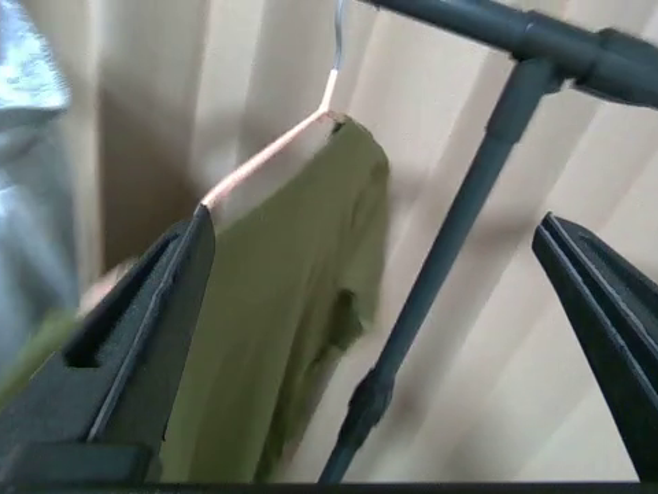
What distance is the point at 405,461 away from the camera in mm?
824

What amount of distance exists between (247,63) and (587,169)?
383 mm

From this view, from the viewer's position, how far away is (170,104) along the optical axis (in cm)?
51.6

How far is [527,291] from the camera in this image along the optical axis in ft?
1.86

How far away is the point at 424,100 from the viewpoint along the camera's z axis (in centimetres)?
46.3

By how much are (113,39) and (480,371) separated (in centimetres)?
63.7

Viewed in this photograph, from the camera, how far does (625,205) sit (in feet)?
1.59

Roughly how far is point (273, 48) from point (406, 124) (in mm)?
160

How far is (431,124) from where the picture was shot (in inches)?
18.70

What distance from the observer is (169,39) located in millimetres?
471

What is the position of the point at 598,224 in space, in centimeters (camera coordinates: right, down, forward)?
(31.4, -2.6, 50.3)

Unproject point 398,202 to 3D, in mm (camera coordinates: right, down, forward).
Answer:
(85, -53, 534)

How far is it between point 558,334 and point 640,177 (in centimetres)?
23.3

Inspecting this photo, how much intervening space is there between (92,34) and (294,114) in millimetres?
213

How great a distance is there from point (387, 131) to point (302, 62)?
11.5cm

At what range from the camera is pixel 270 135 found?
0.52 meters

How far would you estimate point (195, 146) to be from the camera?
53.9 centimetres

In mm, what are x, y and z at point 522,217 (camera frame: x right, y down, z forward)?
(230, -35, 516)
